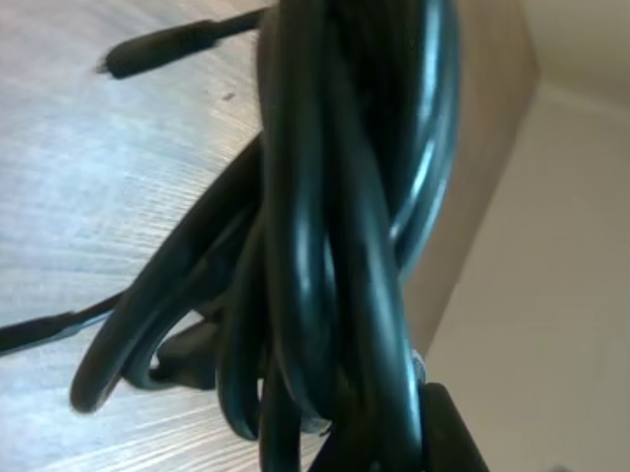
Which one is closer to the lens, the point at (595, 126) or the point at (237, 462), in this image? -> The point at (237, 462)
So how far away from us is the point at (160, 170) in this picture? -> 12.3 in
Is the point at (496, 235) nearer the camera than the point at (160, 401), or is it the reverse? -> The point at (160, 401)
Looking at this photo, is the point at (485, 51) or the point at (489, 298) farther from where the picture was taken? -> The point at (489, 298)
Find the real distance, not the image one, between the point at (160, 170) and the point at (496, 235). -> 28.8 in
